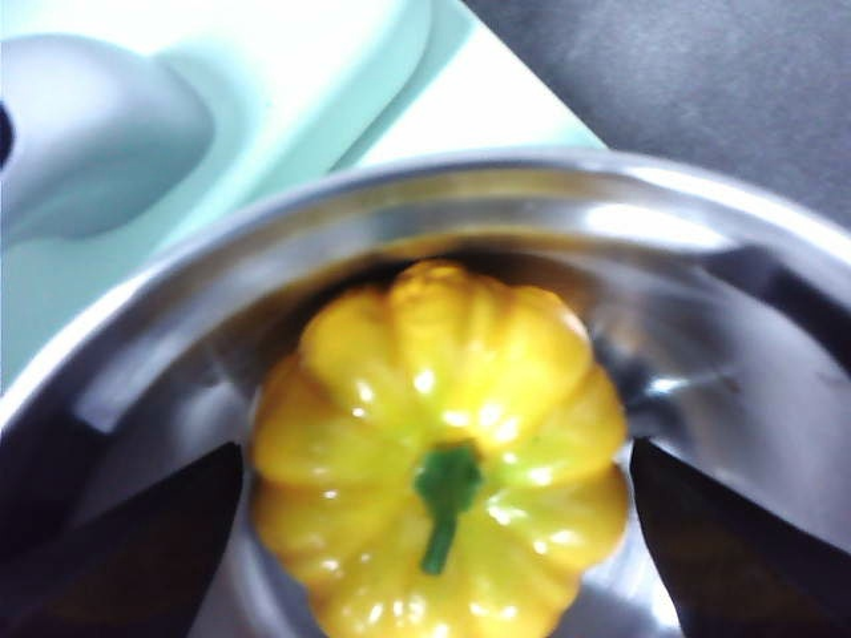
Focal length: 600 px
Euclidean distance to the pumpkin at column 446, row 520 from fingertips - 22 mm
